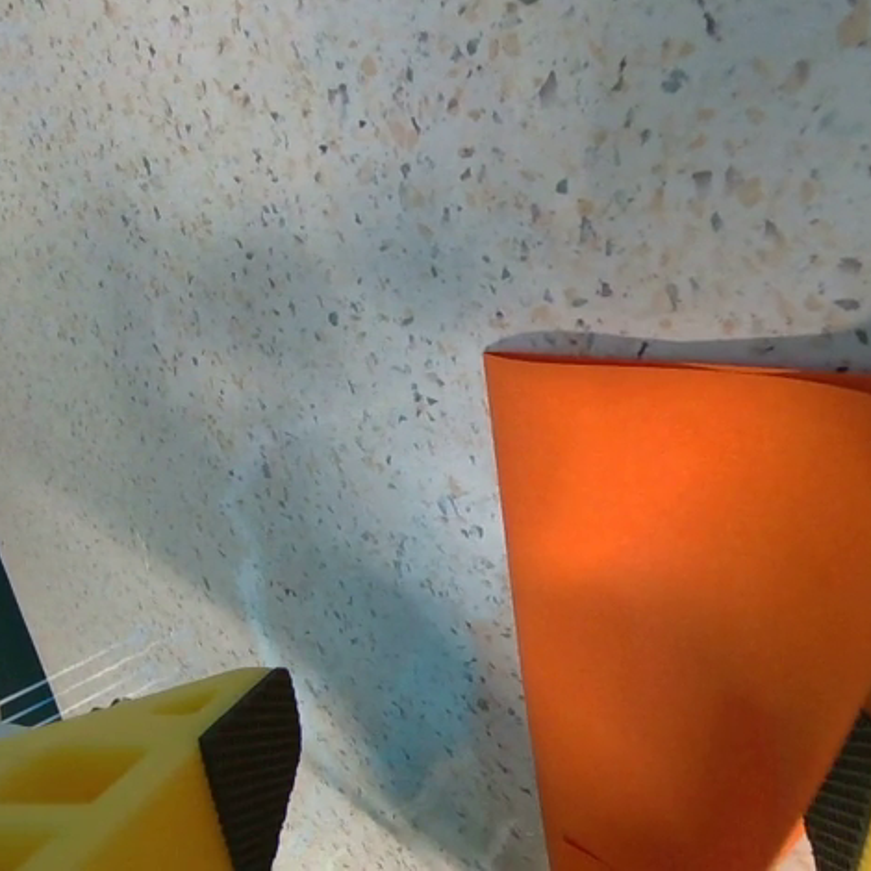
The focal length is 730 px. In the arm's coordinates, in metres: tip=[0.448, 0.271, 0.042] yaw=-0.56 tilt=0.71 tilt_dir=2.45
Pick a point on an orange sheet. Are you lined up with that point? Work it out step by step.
Orange sheet: at (740, 538)
Spot straight below the gripper: (640, 619)
Offset right in the image ≈ 0.014 m
Offset up in the image ≈ 0.019 m
Image right, in the arm's axes = (cos(yaw), sin(yaw)) = (cos(-0.56), sin(-0.56)) = (0.847, -0.531)
Image up, in the arm's axes = (-sin(yaw), cos(yaw)) = (0.531, 0.847)
Move = offset right * image right + offset up * image up = 0.014 * (0.847, -0.531) + 0.019 * (0.531, 0.847) = (0.022, 0.009) m
New position = tip + move = (0.448, 0.271) + (0.022, 0.009) = (0.470, 0.280) m
Length of the move = sqrt(0.022^2 + 0.009^2) = 0.024 m
Lined up (within 0.02 m)? 0.024 >= 0.02, so no
